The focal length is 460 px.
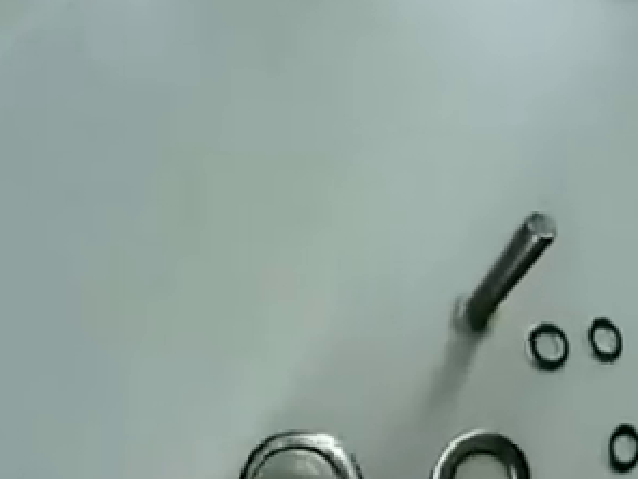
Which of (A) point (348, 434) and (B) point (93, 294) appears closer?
(A) point (348, 434)

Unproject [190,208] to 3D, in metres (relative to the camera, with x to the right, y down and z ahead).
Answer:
(-0.053, -0.014, 0.184)

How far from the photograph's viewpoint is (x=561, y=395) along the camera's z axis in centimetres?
14.5

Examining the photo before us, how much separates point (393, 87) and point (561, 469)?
19.3cm

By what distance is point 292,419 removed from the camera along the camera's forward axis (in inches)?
5.48

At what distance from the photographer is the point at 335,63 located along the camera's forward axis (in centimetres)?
24.1

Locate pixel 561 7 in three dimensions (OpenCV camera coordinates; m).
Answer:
(0.209, -0.211, 0.321)

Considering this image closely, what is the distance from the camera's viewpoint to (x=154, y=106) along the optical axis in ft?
0.724

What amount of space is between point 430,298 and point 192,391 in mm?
91

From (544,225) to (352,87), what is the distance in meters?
0.145

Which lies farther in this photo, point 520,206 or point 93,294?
point 520,206

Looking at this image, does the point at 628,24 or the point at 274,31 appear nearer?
the point at 274,31

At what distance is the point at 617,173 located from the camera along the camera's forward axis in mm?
209

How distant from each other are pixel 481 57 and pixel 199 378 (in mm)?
241

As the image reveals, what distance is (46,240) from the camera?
0.176 metres

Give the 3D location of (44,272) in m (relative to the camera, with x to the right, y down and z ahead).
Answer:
(-0.115, 0.010, 0.167)

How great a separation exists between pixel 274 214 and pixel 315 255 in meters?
0.025

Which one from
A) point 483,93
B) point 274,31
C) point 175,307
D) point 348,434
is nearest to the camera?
point 348,434

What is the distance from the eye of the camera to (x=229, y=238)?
0.176 meters

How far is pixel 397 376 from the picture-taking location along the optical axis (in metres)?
0.148

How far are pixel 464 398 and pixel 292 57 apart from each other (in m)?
0.196

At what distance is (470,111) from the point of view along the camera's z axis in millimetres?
224

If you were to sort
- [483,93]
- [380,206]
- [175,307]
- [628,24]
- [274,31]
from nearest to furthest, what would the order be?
[175,307], [380,206], [483,93], [274,31], [628,24]
